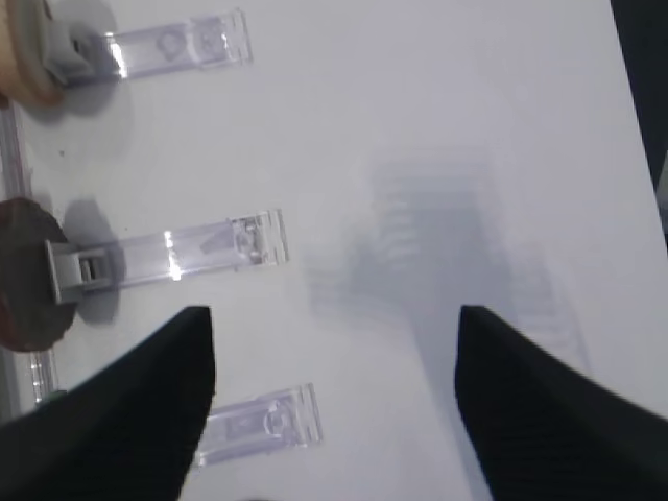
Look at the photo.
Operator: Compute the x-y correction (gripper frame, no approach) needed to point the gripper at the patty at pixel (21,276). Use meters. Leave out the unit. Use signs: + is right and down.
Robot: (-0.168, 0.054)
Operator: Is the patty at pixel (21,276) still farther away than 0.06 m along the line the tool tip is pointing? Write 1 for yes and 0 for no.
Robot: 1
